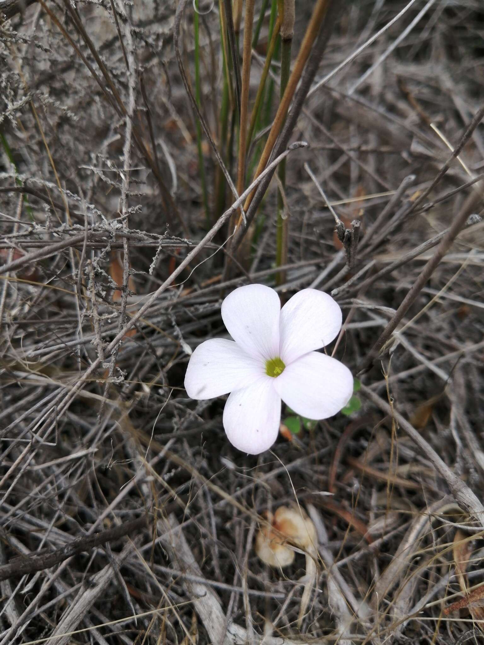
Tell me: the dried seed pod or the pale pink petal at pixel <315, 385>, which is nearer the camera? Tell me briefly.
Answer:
The pale pink petal, it seems.
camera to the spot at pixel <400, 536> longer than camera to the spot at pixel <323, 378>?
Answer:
Yep
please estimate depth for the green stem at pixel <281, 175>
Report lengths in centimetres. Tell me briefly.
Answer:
Roughly 13.6 centimeters.
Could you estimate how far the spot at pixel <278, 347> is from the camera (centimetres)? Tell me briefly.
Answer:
Around 12.1 centimeters.
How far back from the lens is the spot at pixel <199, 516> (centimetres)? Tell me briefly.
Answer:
Roughly 13.4 centimeters from the viewpoint.
